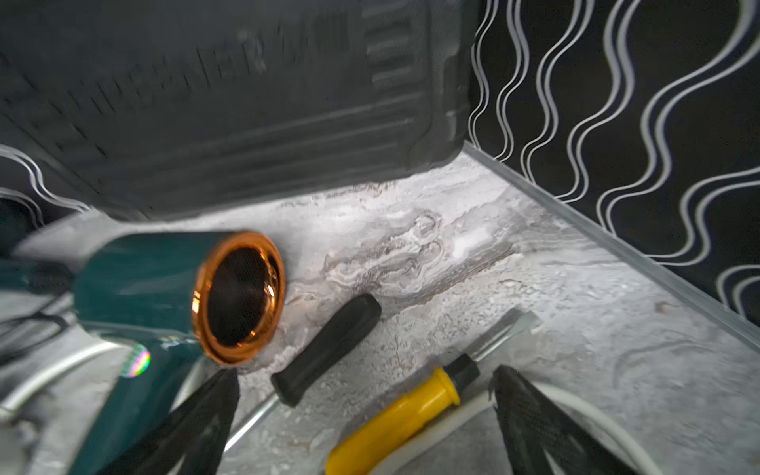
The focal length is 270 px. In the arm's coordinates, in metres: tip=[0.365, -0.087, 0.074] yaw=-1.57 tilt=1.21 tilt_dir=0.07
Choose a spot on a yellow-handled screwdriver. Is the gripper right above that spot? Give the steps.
Yellow-handled screwdriver: pixel (403, 415)
Spot straight below the gripper: (397, 416)
Offset right in the picture: about 0.003 m
Offset up in the picture: about 0.000 m
Picture right, in the arm's axes = (cos(yaw), sin(yaw)) = (cos(-1.57), sin(-1.57)) = (0.001, -1.000)
Picture up, in the arm's axes = (-sin(yaw), cos(yaw)) = (1.000, 0.001)
Move = offset right * picture right + offset up * picture up = 0.003 * (0.001, -1.000) + 0.000 * (1.000, 0.001) = (0.000, -0.003) m
Goal = tip + move = (0.365, -0.087) + (0.000, -0.003) = (0.365, -0.090) m
Distance to move = sqrt(0.000^2 + (-0.003)^2) = 0.003 m
Lined up (within 0.02 m)? 0.003 < 0.02, so yes
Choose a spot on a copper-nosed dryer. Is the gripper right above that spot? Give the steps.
Copper-nosed dryer: pixel (143, 280)
Spot straight below the gripper: (397, 416)
Offset right in the picture: about -0.128 m
Offset up in the picture: about 0.053 m
Picture right, in the arm's axes = (cos(yaw), sin(yaw)) = (cos(-1.57), sin(-1.57)) = (0.001, -1.000)
Picture up, in the arm's axes = (-sin(yaw), cos(yaw)) = (1.000, 0.001)
Move = offset right * picture right + offset up * picture up = -0.128 * (0.001, -1.000) + 0.053 * (1.000, 0.001) = (0.053, 0.128) m
Goal = tip + move = (0.365, -0.087) + (0.053, 0.128) = (0.418, 0.041) m
Distance to move = sqrt(0.053^2 + 0.128^2) = 0.139 m
Lined up (within 0.02 m)? 0.139 >= 0.02, so no
